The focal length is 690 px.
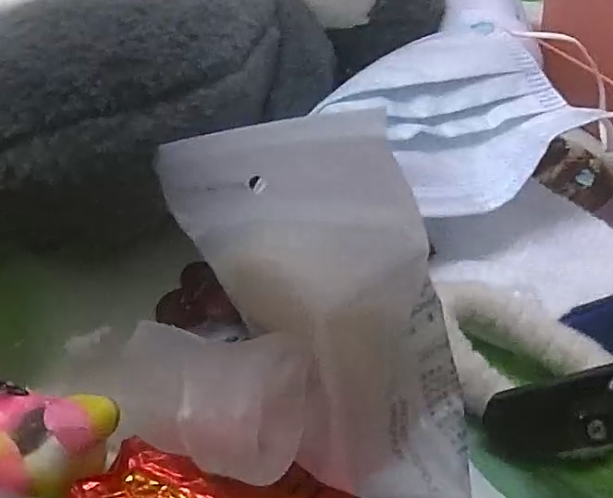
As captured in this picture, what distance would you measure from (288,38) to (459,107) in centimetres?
6.7

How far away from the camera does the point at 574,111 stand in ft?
0.835

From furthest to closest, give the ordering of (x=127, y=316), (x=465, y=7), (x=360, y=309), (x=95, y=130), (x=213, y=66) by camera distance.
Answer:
(x=465, y=7)
(x=127, y=316)
(x=213, y=66)
(x=95, y=130)
(x=360, y=309)

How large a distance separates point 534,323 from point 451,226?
0.063m

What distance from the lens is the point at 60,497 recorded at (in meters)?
0.146

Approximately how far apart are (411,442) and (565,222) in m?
0.146

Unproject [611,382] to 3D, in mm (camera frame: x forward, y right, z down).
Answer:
(142, 69, 27)

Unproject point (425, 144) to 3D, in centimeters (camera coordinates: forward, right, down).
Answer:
(23.8, 4.2, -3.7)

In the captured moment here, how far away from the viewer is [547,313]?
0.203 meters

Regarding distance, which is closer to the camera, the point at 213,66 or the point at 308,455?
the point at 308,455

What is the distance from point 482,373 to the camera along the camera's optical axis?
0.597 ft

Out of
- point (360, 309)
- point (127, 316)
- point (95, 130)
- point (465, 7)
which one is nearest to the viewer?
point (360, 309)

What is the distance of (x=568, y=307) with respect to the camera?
0.223m

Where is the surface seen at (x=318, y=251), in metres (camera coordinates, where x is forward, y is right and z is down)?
(0.144, 0.002, 0.000)

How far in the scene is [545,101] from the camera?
0.262 m

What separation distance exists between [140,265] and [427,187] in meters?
0.100

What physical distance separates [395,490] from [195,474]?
0.046 meters

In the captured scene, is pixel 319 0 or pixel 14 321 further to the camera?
pixel 319 0

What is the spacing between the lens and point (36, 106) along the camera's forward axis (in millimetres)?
156

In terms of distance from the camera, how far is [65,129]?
6.30 inches

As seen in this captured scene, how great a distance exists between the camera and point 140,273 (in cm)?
23.1

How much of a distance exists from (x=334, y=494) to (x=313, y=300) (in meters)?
0.051

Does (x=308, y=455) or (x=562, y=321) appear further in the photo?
(x=562, y=321)
